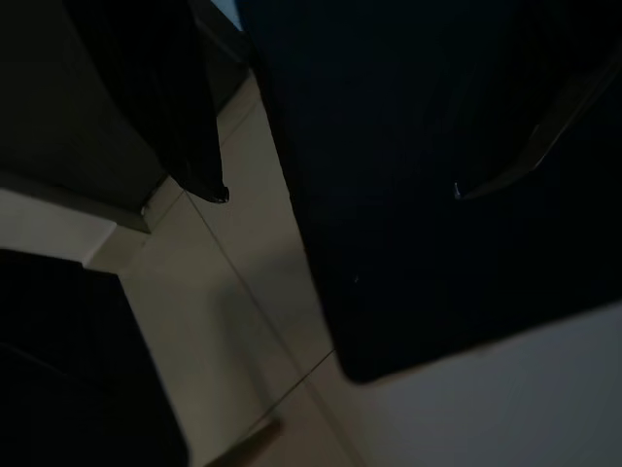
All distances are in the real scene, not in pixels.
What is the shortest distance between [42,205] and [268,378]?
62.8 centimetres

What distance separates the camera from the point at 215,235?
0.893 meters

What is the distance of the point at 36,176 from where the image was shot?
0.848 m

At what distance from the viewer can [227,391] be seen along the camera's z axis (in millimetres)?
799

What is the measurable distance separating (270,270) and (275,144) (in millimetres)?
283

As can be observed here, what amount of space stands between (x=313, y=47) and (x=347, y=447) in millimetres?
817

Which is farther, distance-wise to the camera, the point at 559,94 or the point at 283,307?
the point at 283,307

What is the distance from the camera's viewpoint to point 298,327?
75.7 centimetres

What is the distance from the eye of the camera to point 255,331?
799 mm

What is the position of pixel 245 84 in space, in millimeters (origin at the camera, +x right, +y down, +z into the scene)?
(-163, -388, 951)

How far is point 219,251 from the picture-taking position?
87.9 cm

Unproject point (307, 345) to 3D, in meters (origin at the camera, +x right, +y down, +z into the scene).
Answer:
(-0.007, 0.204, 0.743)

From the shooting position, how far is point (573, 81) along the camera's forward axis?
67 mm

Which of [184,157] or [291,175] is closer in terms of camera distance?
[184,157]

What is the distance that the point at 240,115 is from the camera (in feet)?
3.087

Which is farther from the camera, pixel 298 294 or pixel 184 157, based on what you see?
pixel 298 294

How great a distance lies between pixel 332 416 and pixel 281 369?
135 mm

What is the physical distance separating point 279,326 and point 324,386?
0.147 m

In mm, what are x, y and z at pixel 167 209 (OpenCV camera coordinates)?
(-375, -80, 1001)

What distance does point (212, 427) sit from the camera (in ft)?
2.610

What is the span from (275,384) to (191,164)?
736mm
